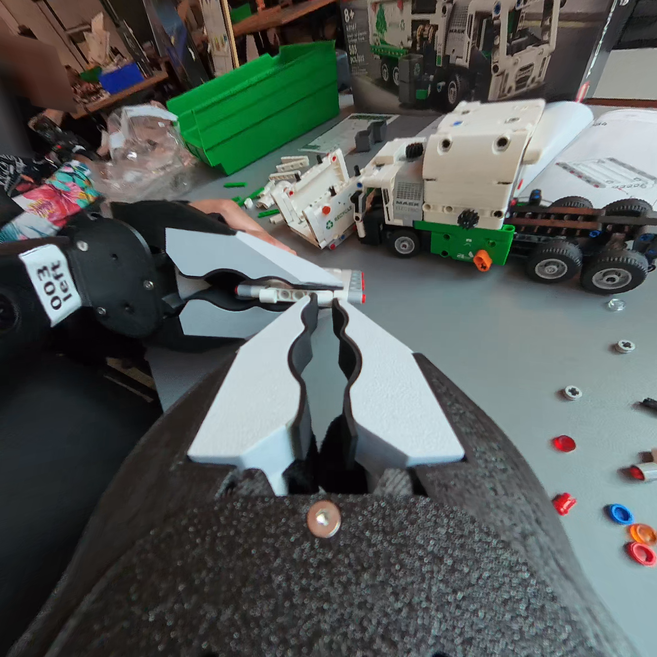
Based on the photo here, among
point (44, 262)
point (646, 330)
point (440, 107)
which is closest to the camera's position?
point (44, 262)

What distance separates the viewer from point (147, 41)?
11.668ft

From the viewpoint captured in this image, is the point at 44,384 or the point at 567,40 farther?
the point at 567,40

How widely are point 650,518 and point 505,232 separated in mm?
167

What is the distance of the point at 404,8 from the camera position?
371 millimetres

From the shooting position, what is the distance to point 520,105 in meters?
0.17

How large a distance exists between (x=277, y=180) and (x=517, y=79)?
1.105 feet

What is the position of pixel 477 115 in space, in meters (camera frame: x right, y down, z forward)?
(0.098, -0.140, 0.180)

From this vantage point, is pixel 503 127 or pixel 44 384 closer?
pixel 503 127

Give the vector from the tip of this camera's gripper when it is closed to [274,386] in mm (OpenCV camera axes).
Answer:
(-15, 32, -70)

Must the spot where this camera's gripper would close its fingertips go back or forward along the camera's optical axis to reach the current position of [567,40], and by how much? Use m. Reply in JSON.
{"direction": "forward", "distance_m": 0.138}

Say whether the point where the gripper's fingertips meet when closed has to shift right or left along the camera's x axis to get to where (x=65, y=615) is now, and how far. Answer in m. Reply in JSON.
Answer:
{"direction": "left", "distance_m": 0.039}

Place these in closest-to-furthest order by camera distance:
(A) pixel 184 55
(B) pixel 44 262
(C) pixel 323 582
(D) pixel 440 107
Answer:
1. (C) pixel 323 582
2. (B) pixel 44 262
3. (D) pixel 440 107
4. (A) pixel 184 55

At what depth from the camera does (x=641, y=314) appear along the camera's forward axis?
0.575ft

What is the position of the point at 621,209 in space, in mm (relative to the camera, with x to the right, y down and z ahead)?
(205, -83, 193)

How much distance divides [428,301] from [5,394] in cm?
29.6

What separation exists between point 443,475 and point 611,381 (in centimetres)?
16.8

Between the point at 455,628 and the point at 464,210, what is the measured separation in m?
0.22

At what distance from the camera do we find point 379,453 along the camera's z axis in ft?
0.22

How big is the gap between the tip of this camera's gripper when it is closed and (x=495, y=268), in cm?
16.1

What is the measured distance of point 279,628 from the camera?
0.126ft

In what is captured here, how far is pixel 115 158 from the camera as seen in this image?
1.661ft

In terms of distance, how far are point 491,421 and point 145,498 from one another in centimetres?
8.2

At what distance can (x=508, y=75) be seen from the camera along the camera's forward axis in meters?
0.34

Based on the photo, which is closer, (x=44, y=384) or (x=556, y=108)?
(x=44, y=384)

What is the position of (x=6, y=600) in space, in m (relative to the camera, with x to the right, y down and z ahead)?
(-0.141, 0.119, 0.121)

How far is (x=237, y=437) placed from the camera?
68 millimetres
